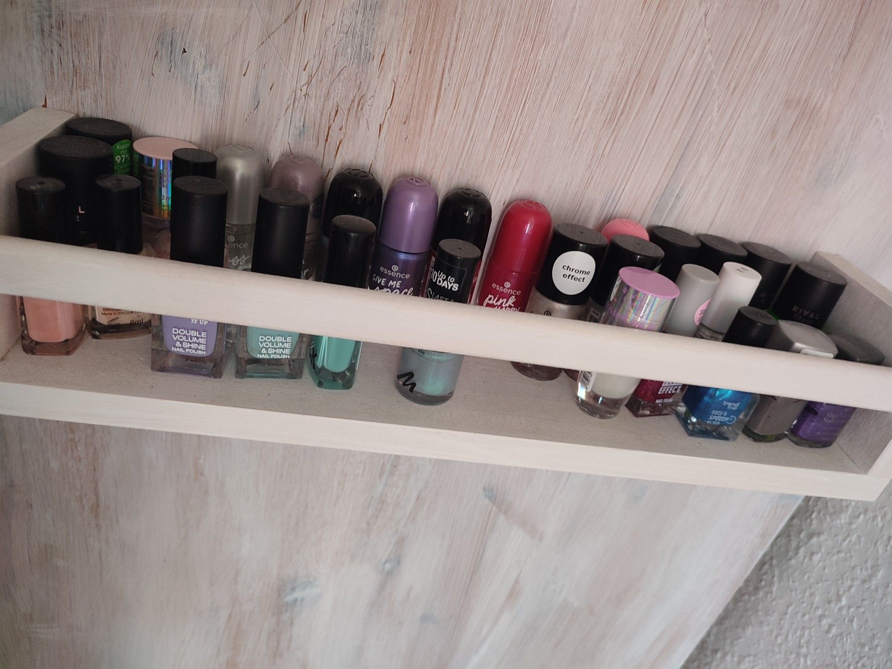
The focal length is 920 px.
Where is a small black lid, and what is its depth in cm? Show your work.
Pixel: (198, 220)
Edge pixels: (197, 176), (199, 264)
Span in pixels = sqrt((199 - 197)^2 + (264 - 176)^2) = 88 px
True span: about 3.2 cm
Distance = focal length * true span / span in pixels = 920 * 3.2 / 88 = 33.5 cm
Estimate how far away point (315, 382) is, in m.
0.391
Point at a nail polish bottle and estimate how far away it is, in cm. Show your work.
Pixel: (198, 250)
Edge pixels: (185, 373), (201, 176)
Span in pixels = sqrt((201 - 185)^2 + (373 - 176)^2) = 198 px
True span: about 7.4 cm
Distance = focal length * true span / span in pixels = 920 * 7.4 / 198 = 34.4 cm
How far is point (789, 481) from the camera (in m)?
0.419
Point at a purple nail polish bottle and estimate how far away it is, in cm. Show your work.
Pixel: (404, 237)
Edge pixels: (392, 292), (416, 176)
Span in pixels = sqrt((416 - 392)^2 + (292 - 176)^2) = 118 px
True span: about 4.8 cm
Distance = focal length * true span / span in pixels = 920 * 4.8 / 118 = 37.4 cm
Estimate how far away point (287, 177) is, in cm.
37.7
